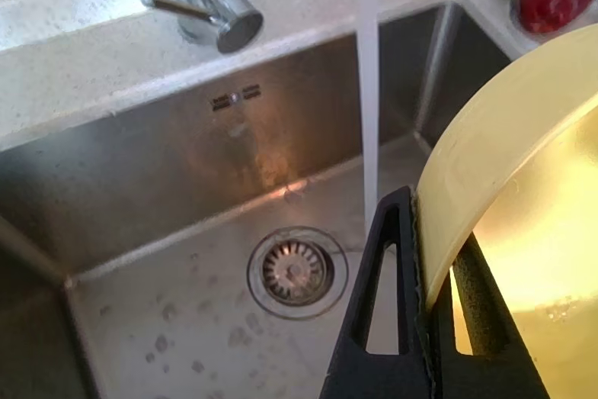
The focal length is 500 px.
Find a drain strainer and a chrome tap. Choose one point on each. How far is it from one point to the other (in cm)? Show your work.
Drain strainer: pixel (298, 262), depth ~ 61.2 cm
Chrome tap: pixel (209, 4), depth ~ 40.4 cm
Offset across the image ~ 22.9 cm
Depth offset = 61.2 - 40.4 = 20.8 cm
Distance = sqrt(offset across the image**2 + depth offset**2) = sqrt(22.9**2 + 20.8**2) = 30.9 cm
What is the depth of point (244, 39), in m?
0.444
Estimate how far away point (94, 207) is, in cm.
49.7
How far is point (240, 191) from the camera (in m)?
0.600
